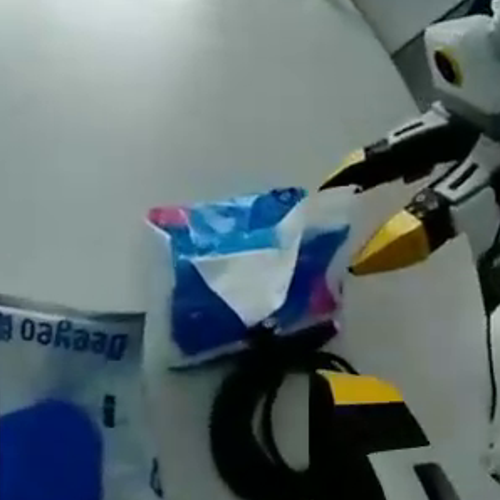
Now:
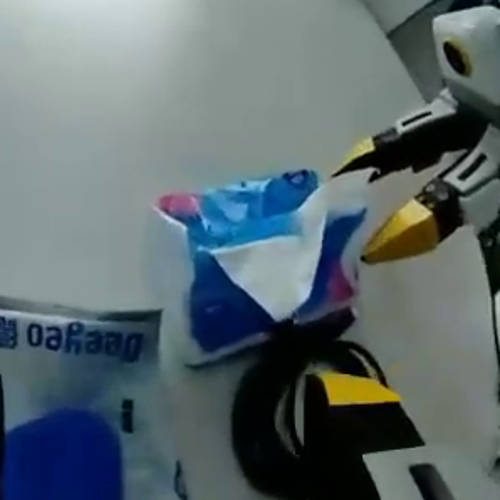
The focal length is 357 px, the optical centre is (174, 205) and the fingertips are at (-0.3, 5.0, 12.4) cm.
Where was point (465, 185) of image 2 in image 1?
[456, 194]
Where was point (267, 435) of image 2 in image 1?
[244, 439]
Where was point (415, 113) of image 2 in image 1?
[407, 124]
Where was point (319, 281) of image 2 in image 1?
[296, 293]
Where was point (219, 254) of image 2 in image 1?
[199, 262]
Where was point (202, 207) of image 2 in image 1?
[190, 219]
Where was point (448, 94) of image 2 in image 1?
[441, 106]
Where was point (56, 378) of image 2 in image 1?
[44, 371]
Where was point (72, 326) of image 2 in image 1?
[62, 323]
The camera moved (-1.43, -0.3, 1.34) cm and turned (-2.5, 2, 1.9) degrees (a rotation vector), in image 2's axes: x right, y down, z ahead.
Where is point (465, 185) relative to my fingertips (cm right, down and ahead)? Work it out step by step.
Match in image 1: (456, 194)
Lens distortion: too large to triangulate
Estimated depth: about 15.7 cm
Right of the camera: about 17.1 cm
Down from the camera: about -1.2 cm
Offset = (right, down, depth) - fingertips = (17.1, -1.2, 15.7) - (-0.3, 5.0, 12.4) = (17.4, -6.2, 3.3) cm
Between the fingers? no
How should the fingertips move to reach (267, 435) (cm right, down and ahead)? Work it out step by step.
Match in image 1: (244, 439)
Lens distortion: too large to triangulate
Estimated depth: about 17.2 cm
Right of the camera: about 5.4 cm
Down from the camera: about 13.4 cm
Offset = (right, down, depth) - fingertips = (5.4, 13.4, 17.2) - (-0.3, 5.0, 12.4) = (5.7, 8.4, 4.8) cm
Between the fingers? no
